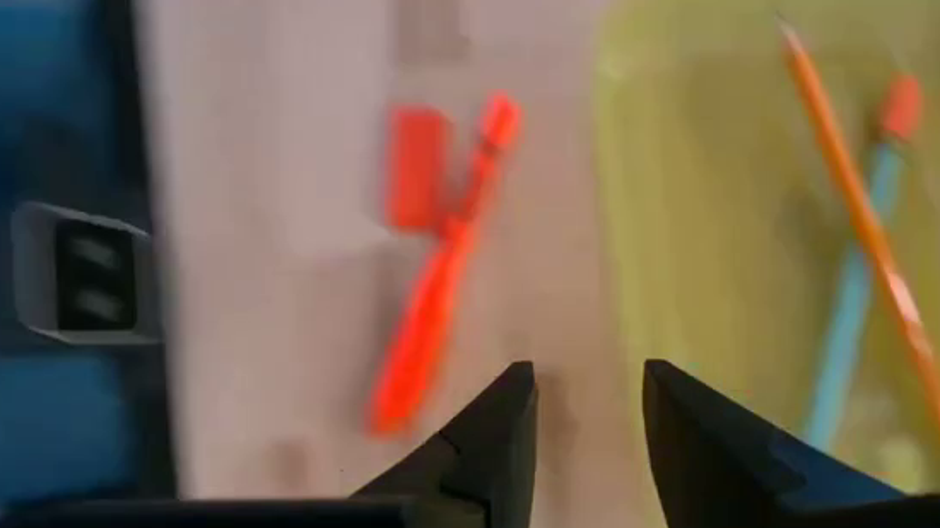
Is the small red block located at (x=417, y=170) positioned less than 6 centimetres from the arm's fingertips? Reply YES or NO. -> NO.
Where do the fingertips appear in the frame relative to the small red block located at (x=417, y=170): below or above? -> Below.
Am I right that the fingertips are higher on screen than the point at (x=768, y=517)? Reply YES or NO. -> YES.
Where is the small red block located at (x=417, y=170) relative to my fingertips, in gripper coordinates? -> Left by 6.1 centimetres / up by 2.3 centimetres / forward by 12.3 centimetres.
